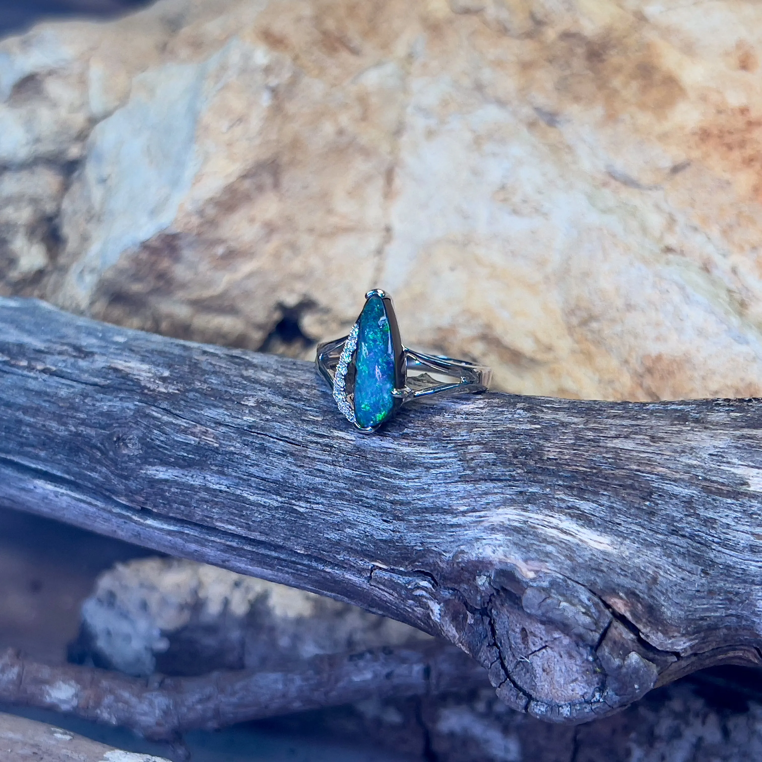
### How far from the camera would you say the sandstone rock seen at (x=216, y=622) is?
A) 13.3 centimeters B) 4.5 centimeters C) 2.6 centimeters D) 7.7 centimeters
A

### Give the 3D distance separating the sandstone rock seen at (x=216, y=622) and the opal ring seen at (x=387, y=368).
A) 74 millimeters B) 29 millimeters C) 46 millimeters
C

